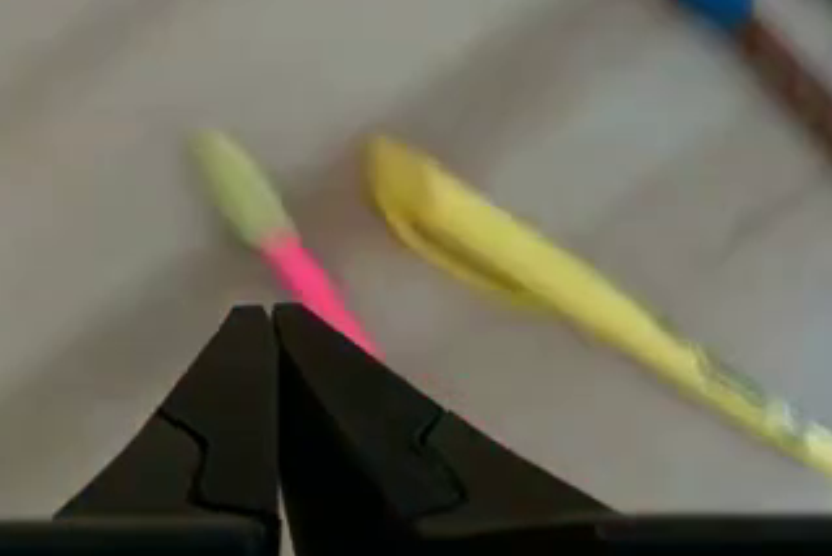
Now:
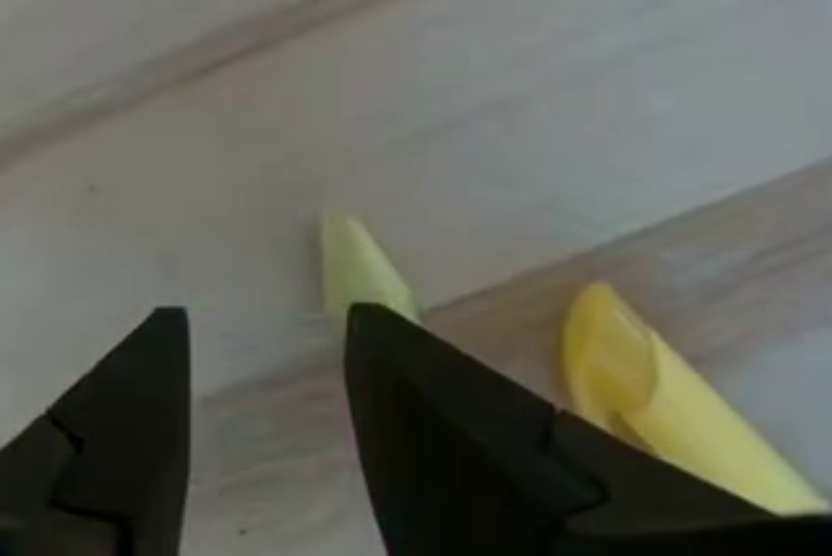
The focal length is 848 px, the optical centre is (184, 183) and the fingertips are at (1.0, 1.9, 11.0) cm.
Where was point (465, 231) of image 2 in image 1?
[289, 117]
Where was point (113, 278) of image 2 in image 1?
[58, 226]
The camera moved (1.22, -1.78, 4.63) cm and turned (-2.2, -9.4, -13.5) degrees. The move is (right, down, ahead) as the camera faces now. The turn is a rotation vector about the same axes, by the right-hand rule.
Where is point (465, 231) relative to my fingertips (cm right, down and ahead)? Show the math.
Same point in image 1: (289, 117)
Lens distortion: small
Corrected for the turn = (289, 117) rotated by (2.2, 9.4, 13.5) degrees = (451, 126)
Parallax in y = 126 - 231 = -105 px
Pixels from centre = 126 - 183 = -57 px
Depth = (focal length * move down - pixels from centre * move ahead) / parallax = (848 * (-1.78) - (-57) * 4.63) / (-105) = (-1509.44 - (-263.91)) / (-105) = -1245.53 / (-105) = 11.9 cm
Right of the camera = (x - centre x) * depth / focal length = (465 - 184) * 11.9 / 848 = 3.9 cm
Down from the camera = (y - centre y) * depth / focal length = (231 - 183) * 11.9 / 848 = 0.7 cm
Offset = (right, down, depth) - fingertips = (3.9, 0.7, 11.9) - (1.0, 1.9, 11.0) = (2.9, -1.2, 0.9) cm
Is that point where the fingertips would close? maybe
